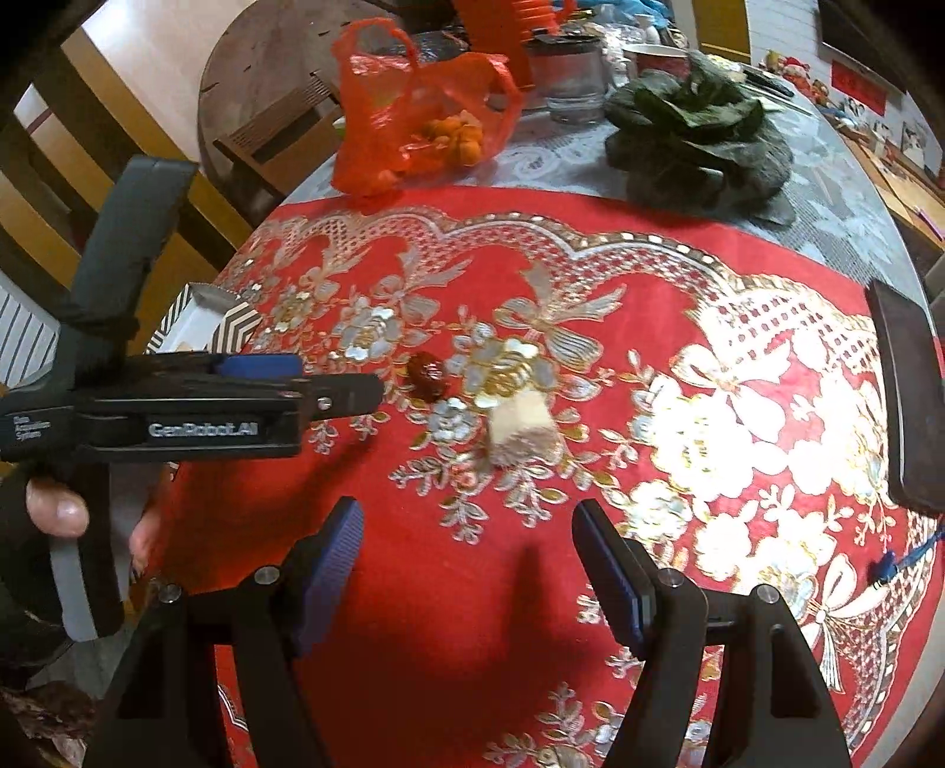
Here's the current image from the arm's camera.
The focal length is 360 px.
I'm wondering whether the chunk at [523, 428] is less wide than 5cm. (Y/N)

Y

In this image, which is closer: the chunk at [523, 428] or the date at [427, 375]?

chunk

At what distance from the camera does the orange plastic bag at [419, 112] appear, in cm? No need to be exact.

33

